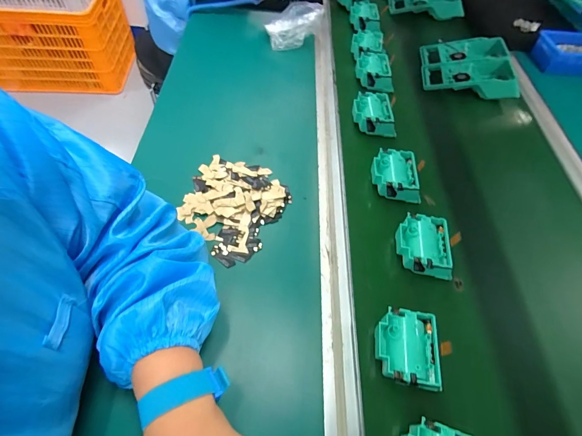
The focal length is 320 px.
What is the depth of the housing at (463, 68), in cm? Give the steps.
Endpoints: (421, 75), (513, 68)
Real size ≈ 20.1 cm
Size in pixels = √((513 - 421)² + (75 - 68)²) = 92 px
Depth = focal length · real size / size in pixels = 320 · 20.1 / 92 = 69.9 cm
